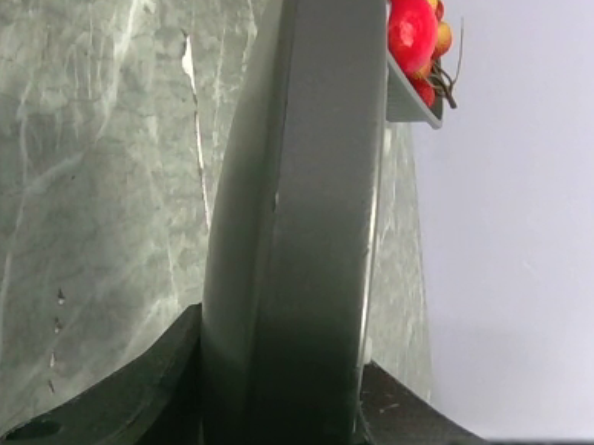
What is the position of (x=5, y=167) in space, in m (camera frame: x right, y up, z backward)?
(-0.086, 0.016, -0.177)

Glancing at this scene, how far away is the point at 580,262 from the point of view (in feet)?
2.670

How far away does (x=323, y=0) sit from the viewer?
87mm

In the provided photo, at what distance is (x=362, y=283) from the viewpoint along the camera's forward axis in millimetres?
75

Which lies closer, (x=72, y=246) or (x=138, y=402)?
(x=138, y=402)

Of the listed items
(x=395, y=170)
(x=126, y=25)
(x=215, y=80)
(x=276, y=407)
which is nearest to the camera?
(x=276, y=407)

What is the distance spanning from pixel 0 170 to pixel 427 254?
30.05 inches

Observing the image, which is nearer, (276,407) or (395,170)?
(276,407)

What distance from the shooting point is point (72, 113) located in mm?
207

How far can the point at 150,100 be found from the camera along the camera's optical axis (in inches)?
9.92

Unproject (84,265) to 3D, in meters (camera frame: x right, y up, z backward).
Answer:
(-0.073, -0.015, -0.205)

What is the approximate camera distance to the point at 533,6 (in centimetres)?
82.7

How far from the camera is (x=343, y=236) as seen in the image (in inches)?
2.97

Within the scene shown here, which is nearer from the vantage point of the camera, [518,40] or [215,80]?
[215,80]

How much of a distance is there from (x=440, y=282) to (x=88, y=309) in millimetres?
733

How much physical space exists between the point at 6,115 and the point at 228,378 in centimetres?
13.4

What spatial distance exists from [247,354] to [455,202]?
2.710ft

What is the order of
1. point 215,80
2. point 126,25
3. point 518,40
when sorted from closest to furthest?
point 126,25 < point 215,80 < point 518,40

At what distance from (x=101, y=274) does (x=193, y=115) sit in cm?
10.1

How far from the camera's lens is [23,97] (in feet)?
0.613

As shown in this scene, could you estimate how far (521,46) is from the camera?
0.833 metres

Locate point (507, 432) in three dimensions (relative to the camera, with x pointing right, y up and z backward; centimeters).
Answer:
(30.8, -30.7, -86.0)

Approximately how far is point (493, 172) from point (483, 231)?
8.5 centimetres
